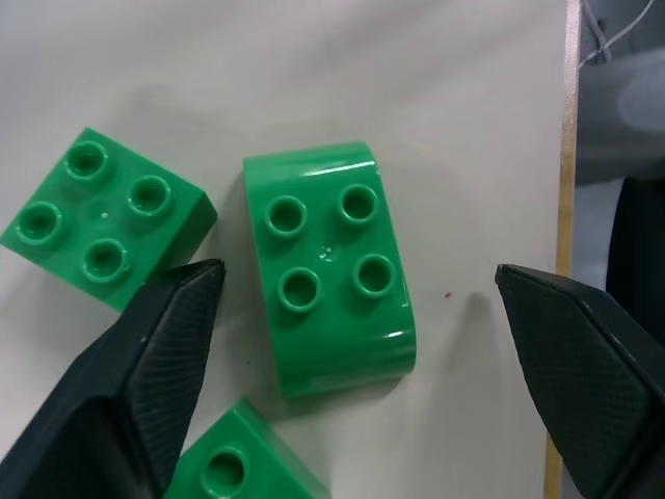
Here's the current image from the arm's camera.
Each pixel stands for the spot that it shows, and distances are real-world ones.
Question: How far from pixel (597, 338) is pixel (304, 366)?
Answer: 2.1 in

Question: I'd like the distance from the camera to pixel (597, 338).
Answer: 2.6 in

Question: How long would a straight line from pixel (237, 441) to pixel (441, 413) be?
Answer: 2.0 in

